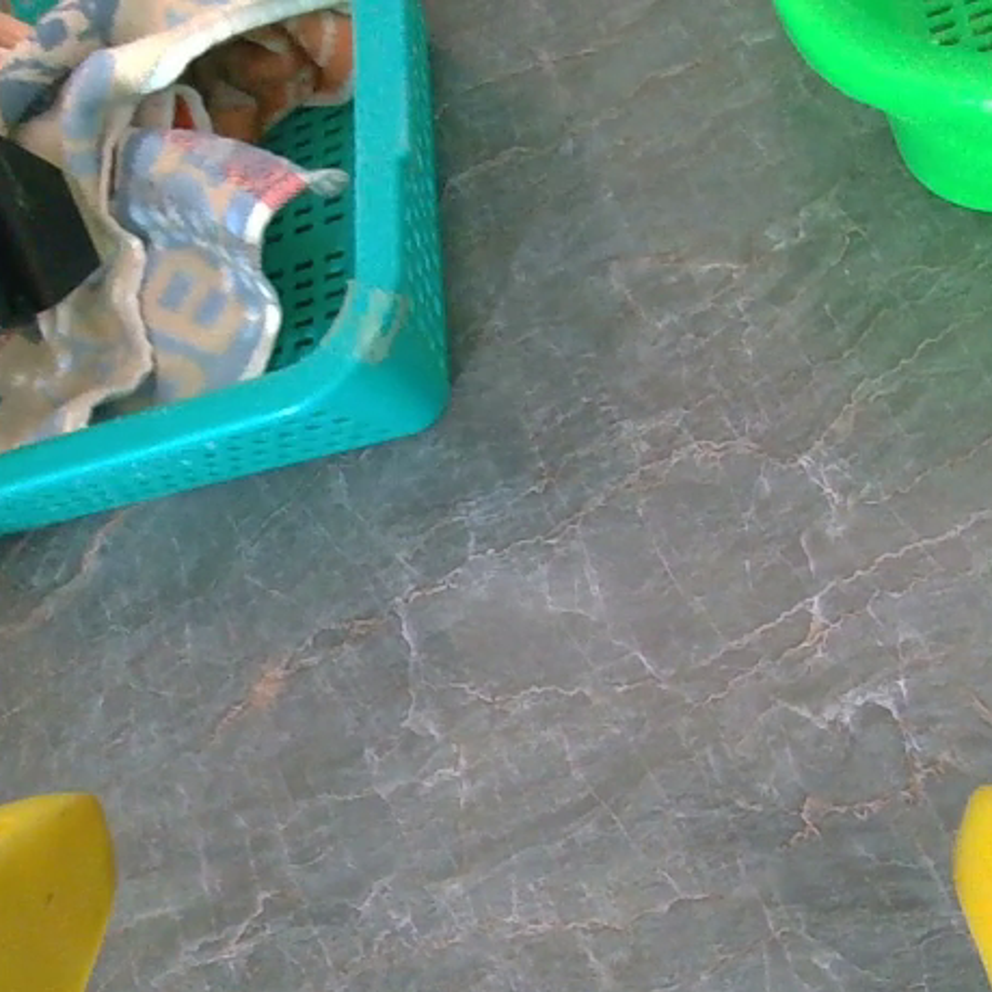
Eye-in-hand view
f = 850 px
Since the teal basket @ <396, 260> won't move, the towels @ <186, 292> must go to the right in the image to meet it.
versus the towels @ <186, 292>, the teal basket @ <396, 260> in camera depth: closer
The vertical direction in the image that takes the gripper toward the teal basket @ <396, 260> is up.
